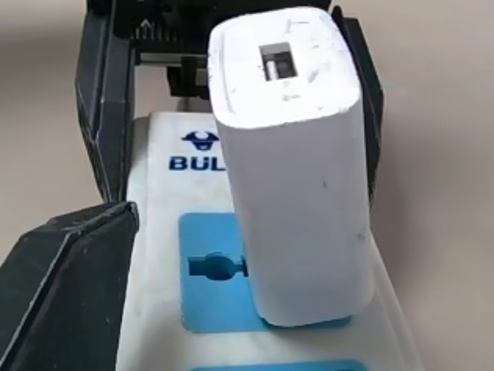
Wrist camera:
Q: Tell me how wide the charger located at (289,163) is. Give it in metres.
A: Around 0.023m across.
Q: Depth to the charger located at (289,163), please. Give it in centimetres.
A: The depth is 10.0cm.
